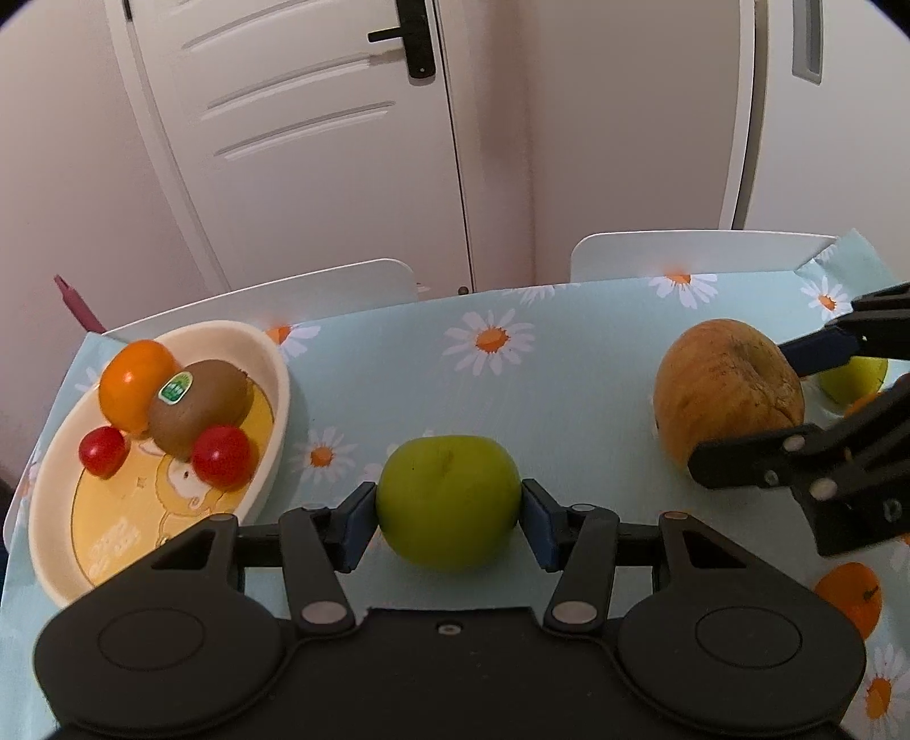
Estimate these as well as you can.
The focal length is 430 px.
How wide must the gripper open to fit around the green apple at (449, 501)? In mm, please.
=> 47
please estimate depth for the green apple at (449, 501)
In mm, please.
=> 125
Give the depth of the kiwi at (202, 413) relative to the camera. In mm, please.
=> 192
